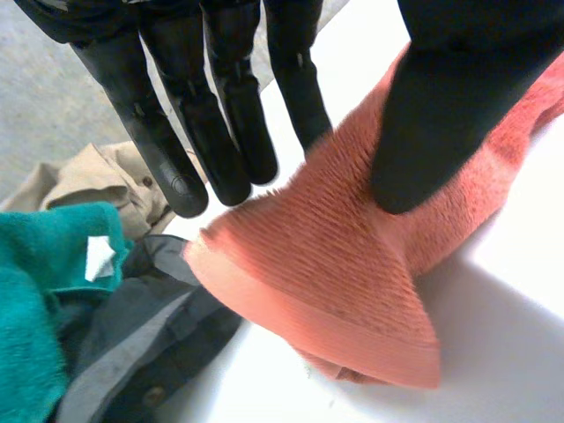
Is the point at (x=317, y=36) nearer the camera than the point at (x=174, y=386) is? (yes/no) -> no
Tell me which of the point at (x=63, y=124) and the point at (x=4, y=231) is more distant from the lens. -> point at (x=63, y=124)
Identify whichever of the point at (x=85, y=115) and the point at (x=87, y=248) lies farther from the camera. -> point at (x=85, y=115)
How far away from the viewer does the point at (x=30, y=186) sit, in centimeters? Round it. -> 47
